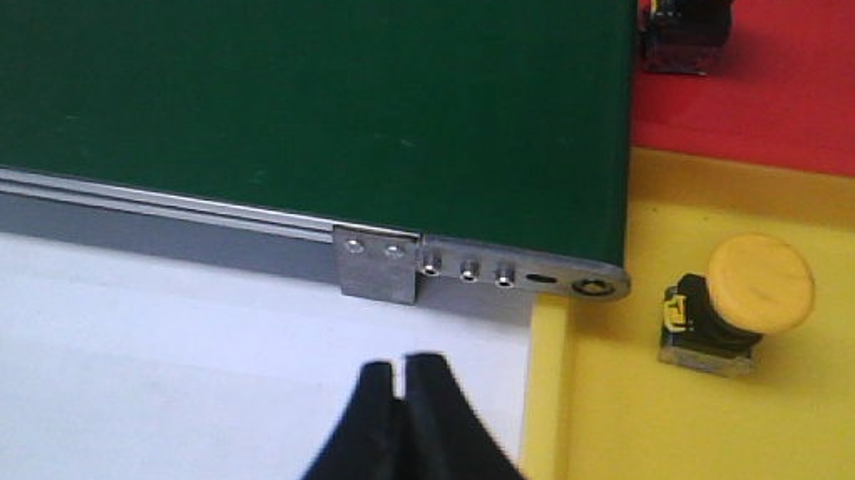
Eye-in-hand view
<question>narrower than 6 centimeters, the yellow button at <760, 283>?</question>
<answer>yes</answer>
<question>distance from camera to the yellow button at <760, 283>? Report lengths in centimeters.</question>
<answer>29.6 centimeters from the camera.</answer>
